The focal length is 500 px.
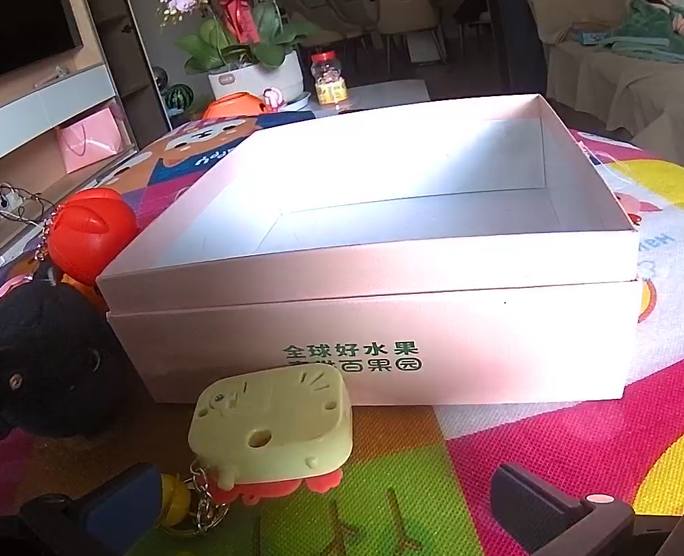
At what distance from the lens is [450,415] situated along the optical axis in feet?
0.593

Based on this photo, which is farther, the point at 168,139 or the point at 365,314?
the point at 168,139

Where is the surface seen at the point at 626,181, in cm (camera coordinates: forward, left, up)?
(30.0, -19.2, 7.1)

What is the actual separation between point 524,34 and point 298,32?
1.151 m

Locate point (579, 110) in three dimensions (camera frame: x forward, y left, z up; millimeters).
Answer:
(1427, -752, 554)

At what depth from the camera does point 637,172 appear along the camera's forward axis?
1.035ft

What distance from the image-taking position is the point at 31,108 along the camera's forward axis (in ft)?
6.085

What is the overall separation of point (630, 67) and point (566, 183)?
44.61 inches

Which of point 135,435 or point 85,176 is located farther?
point 85,176

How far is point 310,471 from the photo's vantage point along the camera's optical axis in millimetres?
152

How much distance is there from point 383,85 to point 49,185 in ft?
5.896

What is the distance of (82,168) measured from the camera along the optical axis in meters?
2.322

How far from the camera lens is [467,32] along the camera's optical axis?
3970mm

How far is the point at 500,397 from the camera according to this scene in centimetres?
17.5

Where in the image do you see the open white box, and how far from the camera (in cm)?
[385, 268], 15.5 cm

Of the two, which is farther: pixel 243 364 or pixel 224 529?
pixel 243 364

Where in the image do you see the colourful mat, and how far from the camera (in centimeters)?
(656, 431), 14.7 centimeters

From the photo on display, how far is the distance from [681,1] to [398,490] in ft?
7.000

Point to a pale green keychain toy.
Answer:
(274, 427)

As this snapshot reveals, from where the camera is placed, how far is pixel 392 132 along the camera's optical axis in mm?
319
